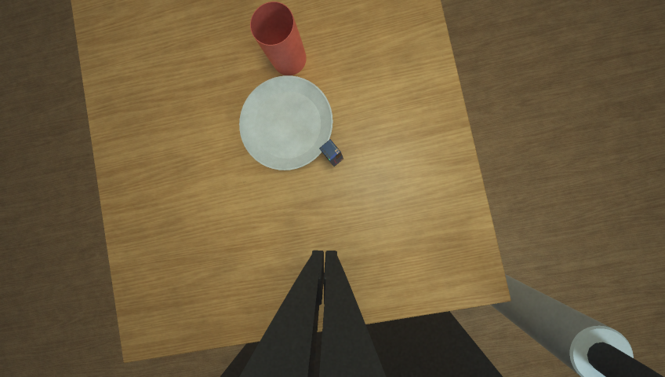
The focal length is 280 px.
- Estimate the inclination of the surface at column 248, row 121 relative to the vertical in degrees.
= 56
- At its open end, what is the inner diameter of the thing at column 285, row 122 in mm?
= 164
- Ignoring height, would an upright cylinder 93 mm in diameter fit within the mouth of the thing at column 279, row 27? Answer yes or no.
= no
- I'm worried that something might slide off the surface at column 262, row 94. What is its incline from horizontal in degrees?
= 34
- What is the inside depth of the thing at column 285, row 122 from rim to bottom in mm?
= 15
